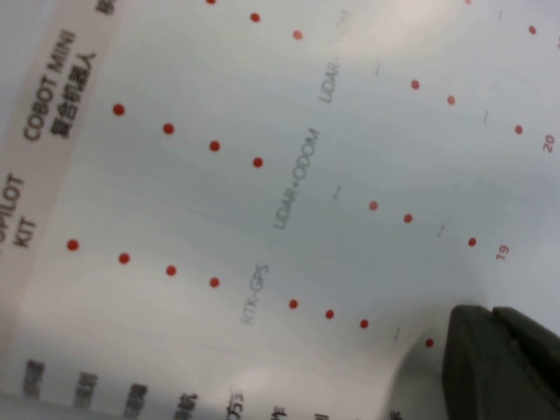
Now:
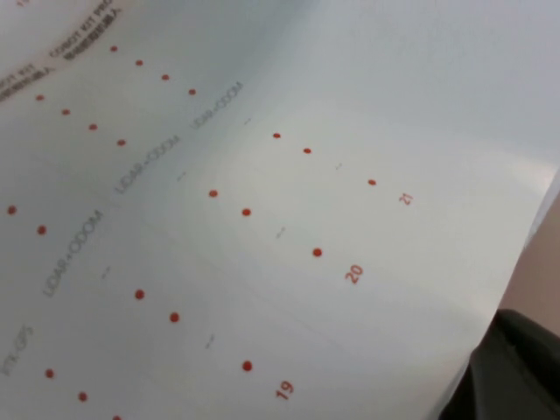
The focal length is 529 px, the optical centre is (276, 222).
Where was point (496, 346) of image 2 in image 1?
on the gripper
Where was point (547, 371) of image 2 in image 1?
on the gripper
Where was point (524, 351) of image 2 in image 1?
on the gripper
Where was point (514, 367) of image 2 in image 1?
on the gripper
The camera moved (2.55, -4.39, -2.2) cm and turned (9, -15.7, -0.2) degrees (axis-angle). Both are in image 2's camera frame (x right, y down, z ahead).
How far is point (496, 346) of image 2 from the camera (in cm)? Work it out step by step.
In image 1: it moves with the camera, so can't triangulate
Estimated depth ≈ 8.7 cm
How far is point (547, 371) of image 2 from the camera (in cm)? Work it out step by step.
In image 1: it moves with the camera, so can't triangulate
Estimated depth ≈ 8.3 cm
